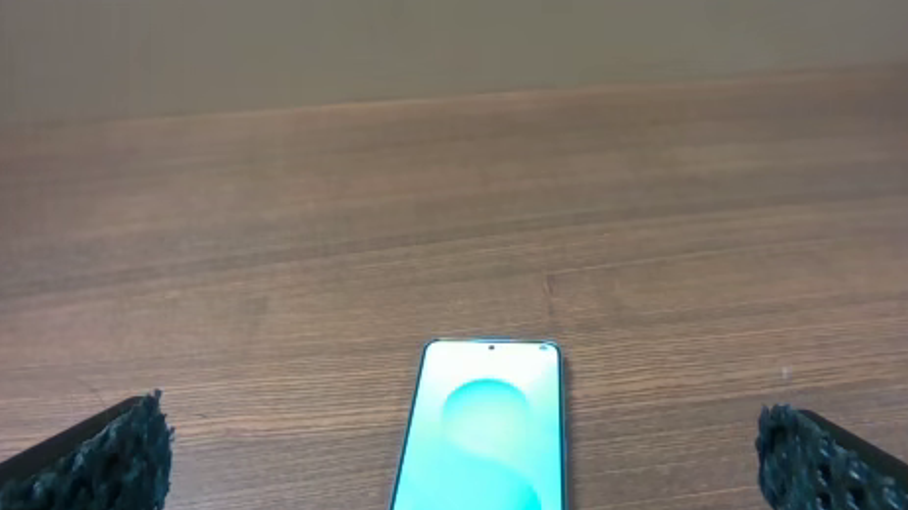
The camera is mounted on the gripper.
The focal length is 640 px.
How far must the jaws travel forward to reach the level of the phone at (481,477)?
Looks like 4.6 in.
